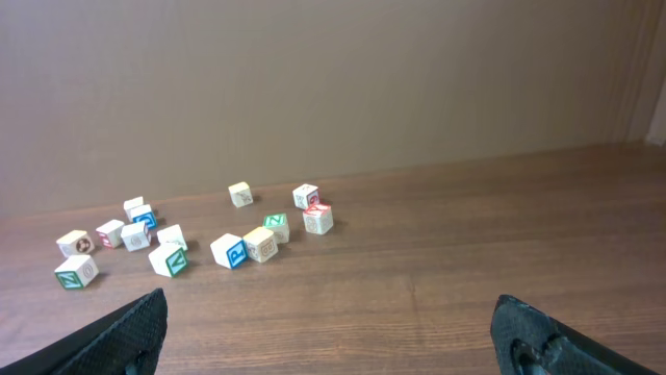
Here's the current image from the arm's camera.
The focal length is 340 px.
Q: From the camera's view, is the green-faced cube at column 276, row 223 positioned to the right of the gripper?
1: Yes 2: No
A: 2
Q: Would reaching the pale wooden cube at column 260, row 239 require the gripper fingertips to move farther than 80 cm in a straight line?
1: Yes 2: No
A: 2
